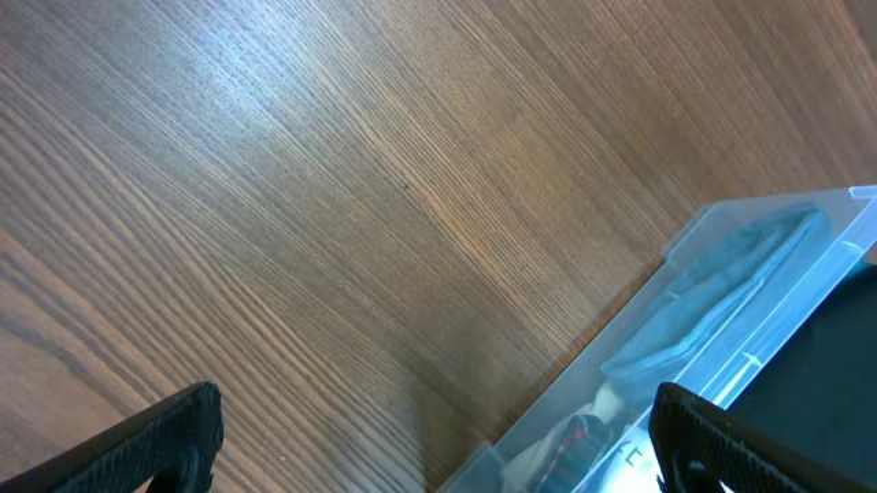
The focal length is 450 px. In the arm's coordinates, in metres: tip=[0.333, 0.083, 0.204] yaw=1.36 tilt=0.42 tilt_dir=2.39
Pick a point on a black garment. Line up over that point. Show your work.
Black garment: pixel (809, 401)
Where the gripper would land: (367, 265)
Gap right in the picture ≈ 0.250 m
Gap up in the picture ≈ -0.070 m
Picture right, in the arm's axes = (cos(yaw), sin(yaw)) = (cos(1.36), sin(1.36)) = (0.209, 0.978)
Picture up, in the arm's axes = (-sin(yaw), cos(yaw)) = (-0.978, 0.209)
Move = gap right × picture right + gap up × picture up = 0.250 × (0.209, 0.978) + (-0.070) × (-0.978, 0.209) = (0.121, 0.230) m
New position = tip + move = (0.333, 0.083) + (0.121, 0.230) = (0.454, 0.313) m
Distance to move = √(0.121² + 0.230²) = 0.260 m
Lined up before the move (within 0.02 m)? 0.260 ≥ 0.02, so no
